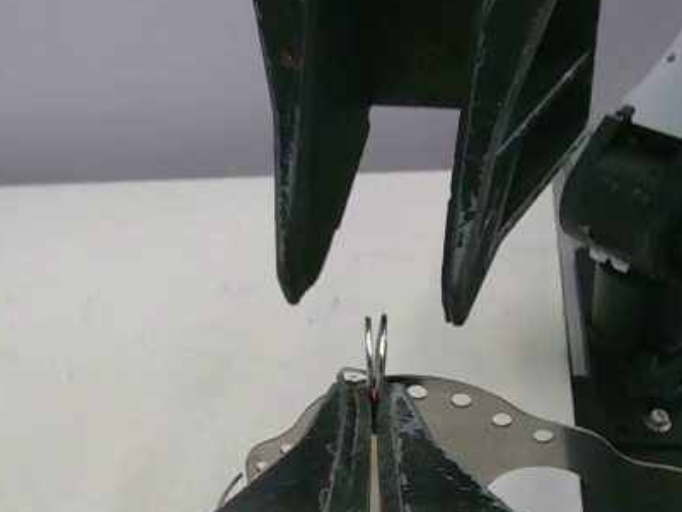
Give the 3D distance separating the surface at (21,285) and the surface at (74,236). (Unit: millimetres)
72

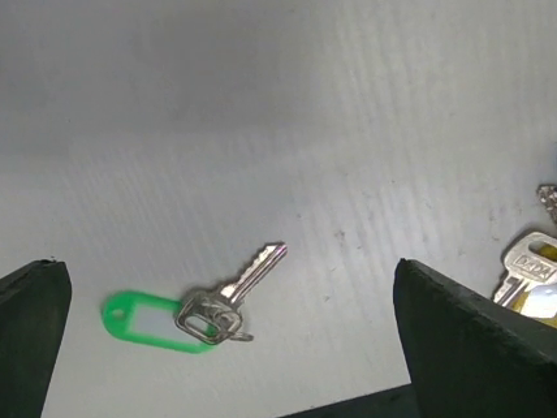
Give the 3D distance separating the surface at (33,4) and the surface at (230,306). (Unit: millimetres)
127

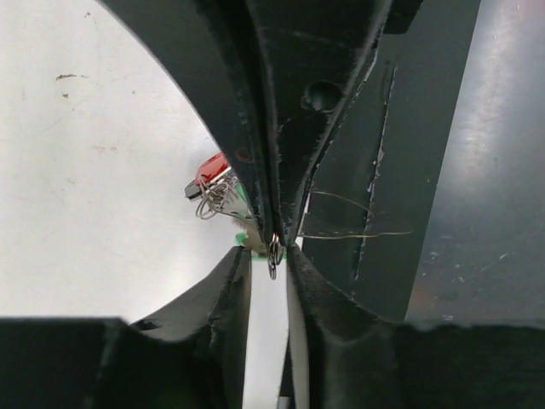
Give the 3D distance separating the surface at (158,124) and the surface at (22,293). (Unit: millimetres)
226

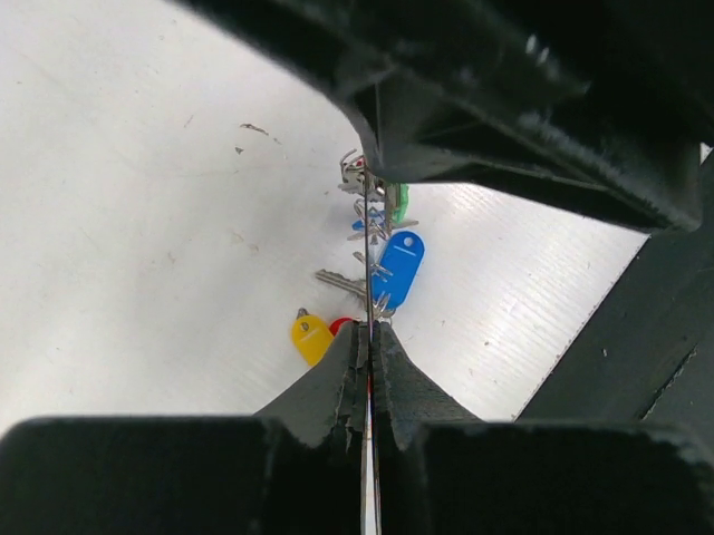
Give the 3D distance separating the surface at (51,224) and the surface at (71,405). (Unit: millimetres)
117

